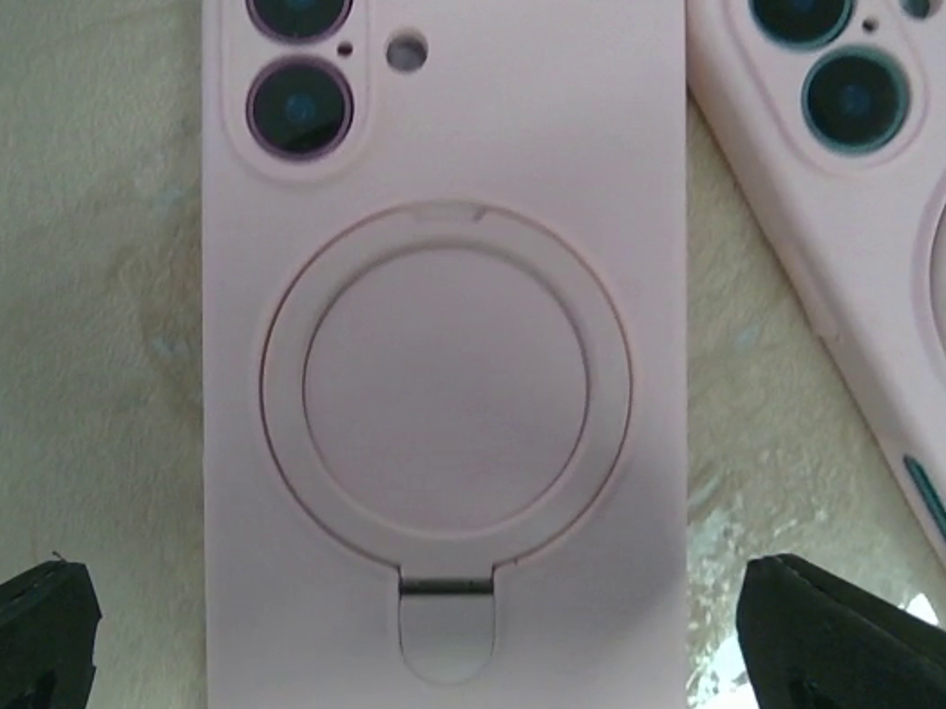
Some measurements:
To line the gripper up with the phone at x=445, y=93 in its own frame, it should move 0.2 in right and 2.4 in up.
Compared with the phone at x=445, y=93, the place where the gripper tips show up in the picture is lower.
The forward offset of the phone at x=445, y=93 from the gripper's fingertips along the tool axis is 1.7 in.
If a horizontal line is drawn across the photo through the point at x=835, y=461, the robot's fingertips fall below it.
